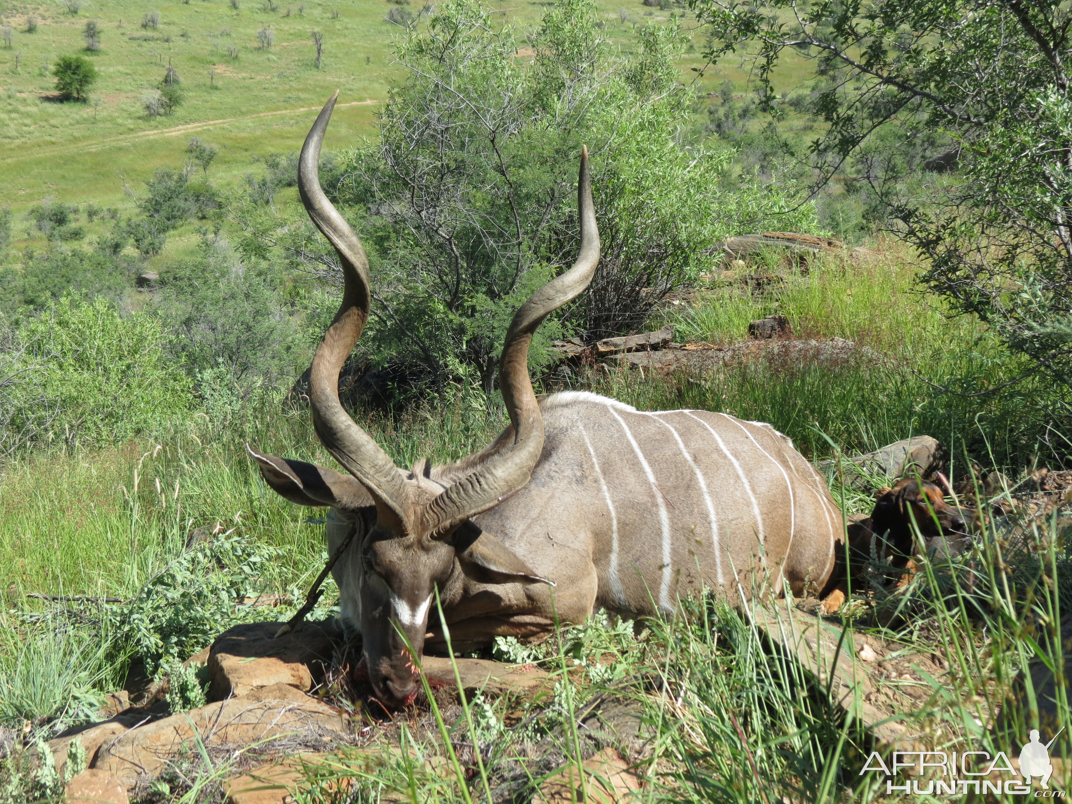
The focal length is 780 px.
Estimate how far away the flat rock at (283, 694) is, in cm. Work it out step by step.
Opposite edges: (239, 698), (317, 700)
True size: about 29.4 cm
Size in the image = sqrt((317 - 239)^2 + (700 - 698)^2) = 78 px
Depth = focal length * true size / size in the image = 780 * 29.4 / 78 = 294.0 cm
